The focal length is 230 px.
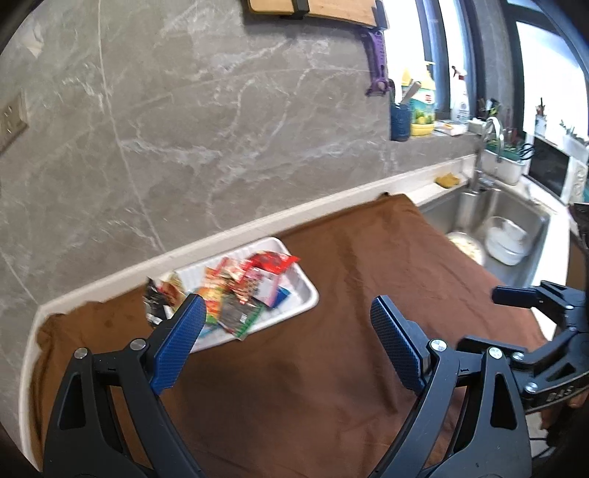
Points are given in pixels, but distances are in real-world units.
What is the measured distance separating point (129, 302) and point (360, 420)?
48.7 cm

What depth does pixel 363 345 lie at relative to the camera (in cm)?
29.9

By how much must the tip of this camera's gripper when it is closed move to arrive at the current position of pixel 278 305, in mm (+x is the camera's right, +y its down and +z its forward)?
(-19, 74, 243)

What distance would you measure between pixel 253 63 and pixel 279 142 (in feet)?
0.57

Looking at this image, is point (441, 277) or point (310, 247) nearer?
point (441, 277)

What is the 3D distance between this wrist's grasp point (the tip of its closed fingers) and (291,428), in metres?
0.21

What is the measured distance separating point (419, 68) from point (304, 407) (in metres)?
0.90

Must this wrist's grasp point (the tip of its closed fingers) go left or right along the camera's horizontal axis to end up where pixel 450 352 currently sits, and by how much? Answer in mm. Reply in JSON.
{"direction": "right", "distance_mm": 59}

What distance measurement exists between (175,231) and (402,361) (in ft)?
1.49

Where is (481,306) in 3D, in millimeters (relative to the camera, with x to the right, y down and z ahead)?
(356, 125, 307)

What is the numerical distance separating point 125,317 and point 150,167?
0.31 meters

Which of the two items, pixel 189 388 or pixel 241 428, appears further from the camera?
pixel 189 388

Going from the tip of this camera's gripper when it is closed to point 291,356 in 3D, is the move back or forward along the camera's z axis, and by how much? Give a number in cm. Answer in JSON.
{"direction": "forward", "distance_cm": 17.1}

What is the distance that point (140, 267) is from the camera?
419mm

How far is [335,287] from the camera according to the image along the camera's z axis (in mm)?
397

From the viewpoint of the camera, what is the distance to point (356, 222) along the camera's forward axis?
1.777 ft

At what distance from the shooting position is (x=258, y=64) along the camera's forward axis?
332 millimetres

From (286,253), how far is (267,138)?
9.06 inches

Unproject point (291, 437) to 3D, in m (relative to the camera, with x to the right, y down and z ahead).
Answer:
(0.001, 0.237, 0.202)

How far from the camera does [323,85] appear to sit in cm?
40.3

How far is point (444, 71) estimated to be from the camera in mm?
656

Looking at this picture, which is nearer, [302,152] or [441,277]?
[441,277]

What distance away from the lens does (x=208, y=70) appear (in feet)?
0.99

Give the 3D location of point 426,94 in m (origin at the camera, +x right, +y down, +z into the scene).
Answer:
(0.449, -0.479, 0.552)

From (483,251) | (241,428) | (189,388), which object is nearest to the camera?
(241,428)

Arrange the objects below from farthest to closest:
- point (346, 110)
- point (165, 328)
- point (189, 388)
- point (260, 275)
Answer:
point (346, 110), point (260, 275), point (189, 388), point (165, 328)

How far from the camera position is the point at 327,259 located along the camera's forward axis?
0.46 meters
